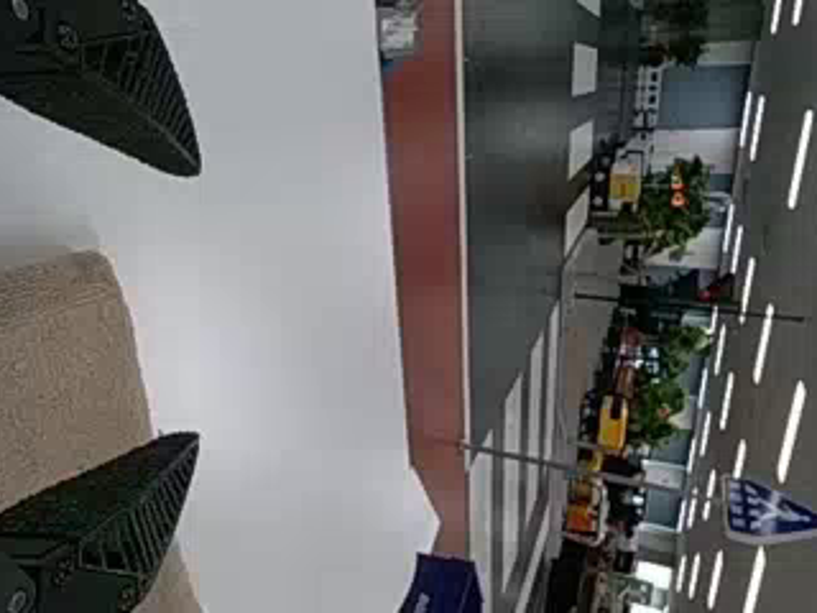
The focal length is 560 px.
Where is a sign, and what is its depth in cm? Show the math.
Pixel: (769, 519)
Edges: (726, 512), (815, 512)
Size in the image = 815 − 726 = 89 px
True size ≈ 47.2 cm
Depth = focal length × true size ÷ size in the image = 560 × 47.2 ÷ 89 = 297.0 cm
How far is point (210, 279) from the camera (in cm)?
34.4
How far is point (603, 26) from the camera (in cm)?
761.9
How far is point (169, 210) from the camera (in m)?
0.309
